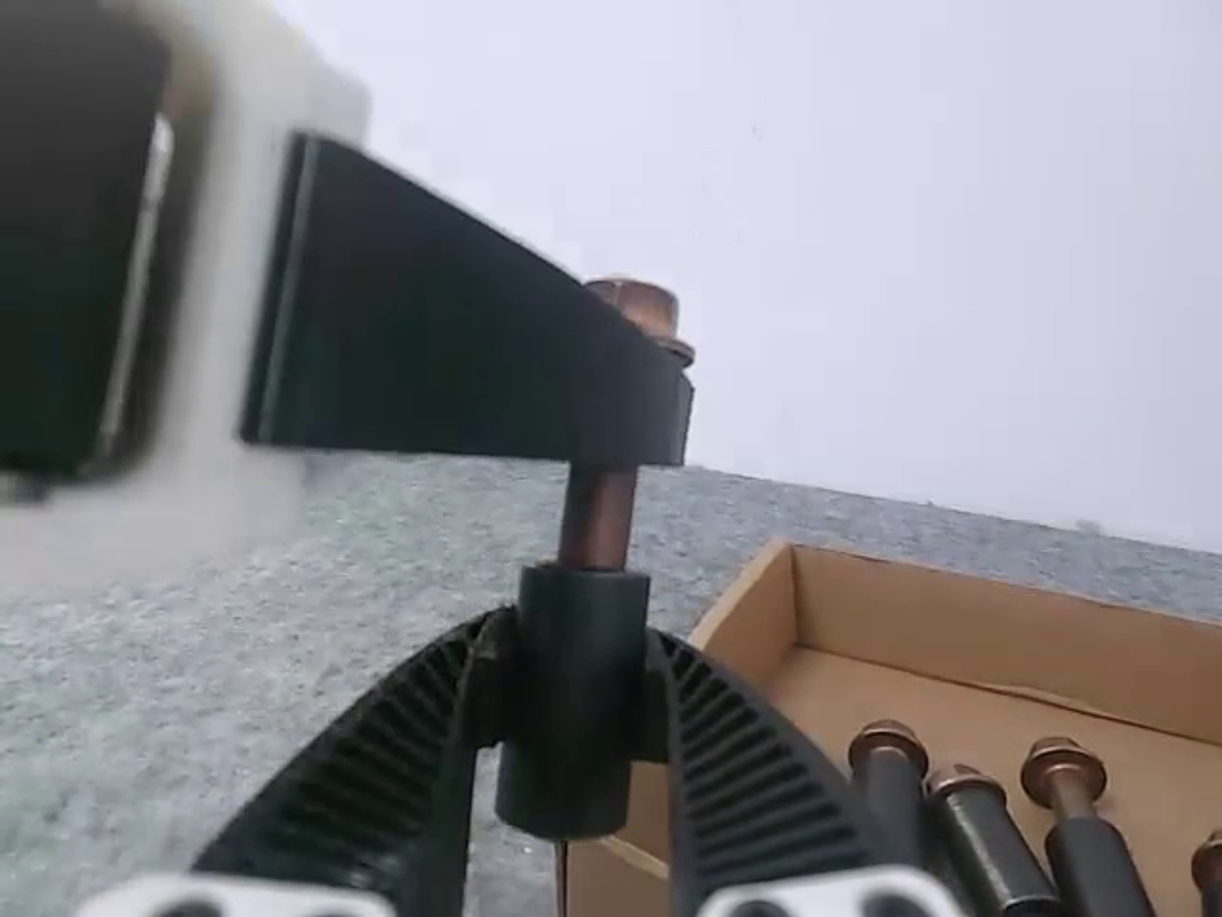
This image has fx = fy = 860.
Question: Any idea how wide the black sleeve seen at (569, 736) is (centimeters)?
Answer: 1.7 centimeters or so.

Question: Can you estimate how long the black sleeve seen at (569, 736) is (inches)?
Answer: Roughly 1.4 inches.

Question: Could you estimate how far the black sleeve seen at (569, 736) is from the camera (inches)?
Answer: Estimated at 4.5 inches.

